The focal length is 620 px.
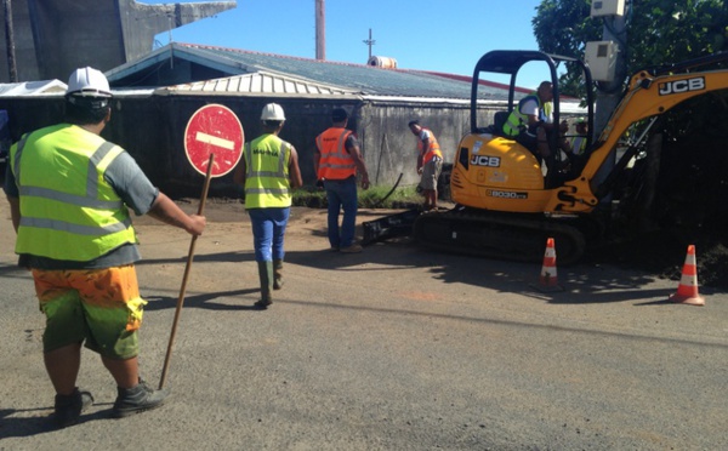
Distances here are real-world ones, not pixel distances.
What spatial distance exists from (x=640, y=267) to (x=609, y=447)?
4.73 m

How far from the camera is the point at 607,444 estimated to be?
11.7 ft

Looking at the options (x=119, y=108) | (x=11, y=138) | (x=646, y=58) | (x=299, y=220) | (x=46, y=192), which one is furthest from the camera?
(x=11, y=138)

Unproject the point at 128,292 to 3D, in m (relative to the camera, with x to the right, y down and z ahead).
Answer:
(-1.37, 0.39, 3.58)

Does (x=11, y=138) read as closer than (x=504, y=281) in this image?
No

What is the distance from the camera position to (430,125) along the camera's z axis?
16.1 m

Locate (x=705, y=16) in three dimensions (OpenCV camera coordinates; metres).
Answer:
(4.50, -2.76, 8.12)

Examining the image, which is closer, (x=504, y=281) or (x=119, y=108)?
(x=504, y=281)

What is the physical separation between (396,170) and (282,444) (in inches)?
474

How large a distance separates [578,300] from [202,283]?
4.19 metres

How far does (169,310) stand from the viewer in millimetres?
6012

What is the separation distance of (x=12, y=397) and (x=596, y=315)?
16.3 feet

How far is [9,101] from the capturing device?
18938mm

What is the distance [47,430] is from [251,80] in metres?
12.4

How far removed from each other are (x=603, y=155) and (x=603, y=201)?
114 cm

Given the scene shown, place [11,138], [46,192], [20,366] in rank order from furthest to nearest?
[11,138], [20,366], [46,192]

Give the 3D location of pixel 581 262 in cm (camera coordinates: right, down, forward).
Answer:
(285, 48, 807)

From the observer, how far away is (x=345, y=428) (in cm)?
372

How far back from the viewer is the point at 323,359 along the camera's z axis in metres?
4.79

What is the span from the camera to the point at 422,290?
22.7 feet

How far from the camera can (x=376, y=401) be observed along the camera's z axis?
407 cm

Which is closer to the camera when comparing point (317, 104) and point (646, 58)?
point (646, 58)

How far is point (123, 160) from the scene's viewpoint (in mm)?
3490
